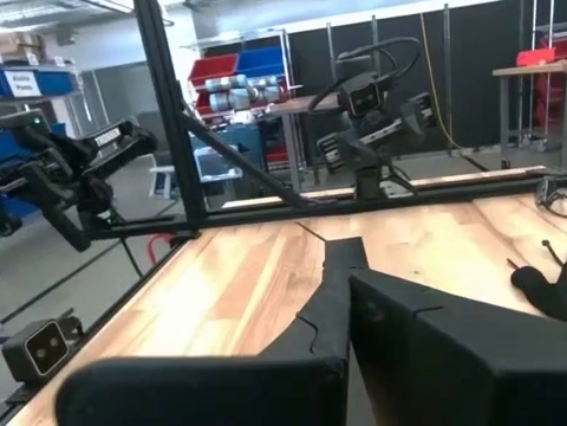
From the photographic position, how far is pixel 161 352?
421mm

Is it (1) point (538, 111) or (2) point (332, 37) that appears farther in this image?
(2) point (332, 37)

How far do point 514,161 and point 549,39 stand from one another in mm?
1208

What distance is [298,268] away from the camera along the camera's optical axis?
0.552m

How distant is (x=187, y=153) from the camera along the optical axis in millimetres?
753

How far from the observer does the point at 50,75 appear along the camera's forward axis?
12.009ft

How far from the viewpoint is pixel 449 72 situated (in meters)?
3.498

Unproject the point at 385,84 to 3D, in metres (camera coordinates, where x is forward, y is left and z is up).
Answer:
(0.565, -0.153, 0.192)

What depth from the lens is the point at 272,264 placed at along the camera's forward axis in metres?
0.579

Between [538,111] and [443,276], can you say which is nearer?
[443,276]

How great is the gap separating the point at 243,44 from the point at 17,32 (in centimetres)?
214.2

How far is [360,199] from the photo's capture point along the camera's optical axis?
745 millimetres

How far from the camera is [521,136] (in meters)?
3.267

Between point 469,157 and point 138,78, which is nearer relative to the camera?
point 469,157

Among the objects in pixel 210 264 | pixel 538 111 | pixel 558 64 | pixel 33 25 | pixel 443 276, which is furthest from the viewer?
pixel 33 25

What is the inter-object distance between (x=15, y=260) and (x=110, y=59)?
2170mm

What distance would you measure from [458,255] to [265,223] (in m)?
0.375

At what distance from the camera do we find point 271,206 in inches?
32.19

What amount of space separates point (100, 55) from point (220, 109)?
193.8cm

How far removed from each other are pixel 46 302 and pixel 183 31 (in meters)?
2.989

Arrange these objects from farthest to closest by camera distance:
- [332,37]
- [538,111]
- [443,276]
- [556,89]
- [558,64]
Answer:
[332,37] > [538,111] > [556,89] > [558,64] > [443,276]

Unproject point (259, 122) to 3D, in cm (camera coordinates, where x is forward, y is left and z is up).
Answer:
(288.3, 17.5, 67.3)

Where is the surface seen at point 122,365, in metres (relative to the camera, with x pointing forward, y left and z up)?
(0.041, 0.017, -0.016)
